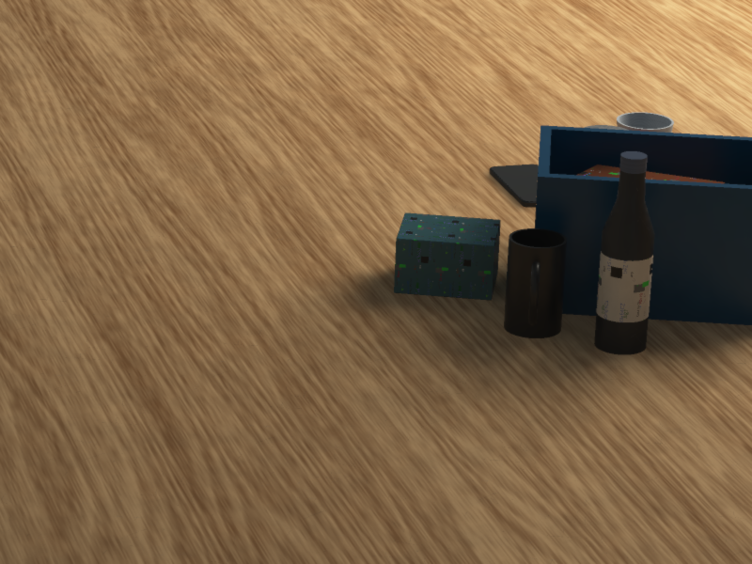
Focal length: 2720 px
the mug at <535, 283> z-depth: 3.10m
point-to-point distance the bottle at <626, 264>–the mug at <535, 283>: 0.11m
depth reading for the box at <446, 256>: 3.25m
